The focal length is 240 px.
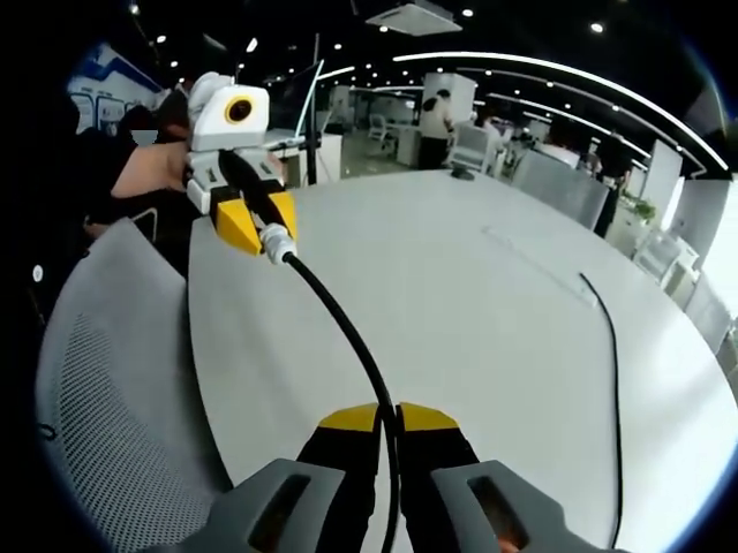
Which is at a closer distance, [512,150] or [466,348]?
[466,348]

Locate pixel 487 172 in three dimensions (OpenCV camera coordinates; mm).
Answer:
(1251, -1319, 2415)

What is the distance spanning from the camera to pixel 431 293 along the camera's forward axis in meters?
0.334

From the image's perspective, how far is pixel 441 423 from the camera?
83 mm

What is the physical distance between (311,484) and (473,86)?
6768mm

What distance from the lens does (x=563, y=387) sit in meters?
0.216

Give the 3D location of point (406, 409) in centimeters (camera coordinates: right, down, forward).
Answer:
(1.2, 5.5, 9.8)

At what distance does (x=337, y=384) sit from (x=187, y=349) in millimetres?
210

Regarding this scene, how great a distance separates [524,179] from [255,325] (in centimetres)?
117.4

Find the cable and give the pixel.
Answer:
[351,334]

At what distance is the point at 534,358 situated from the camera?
0.827 feet

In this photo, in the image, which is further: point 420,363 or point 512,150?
point 512,150

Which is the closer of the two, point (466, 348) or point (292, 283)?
point (466, 348)

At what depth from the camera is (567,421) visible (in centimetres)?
18.2

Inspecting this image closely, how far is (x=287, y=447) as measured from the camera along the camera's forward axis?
16.7 cm

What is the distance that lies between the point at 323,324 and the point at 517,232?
0.516m

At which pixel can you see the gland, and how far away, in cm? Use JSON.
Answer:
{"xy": [275, 243], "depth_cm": 14.7}

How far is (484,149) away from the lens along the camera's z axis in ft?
7.277

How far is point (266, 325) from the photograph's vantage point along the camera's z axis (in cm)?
26.9
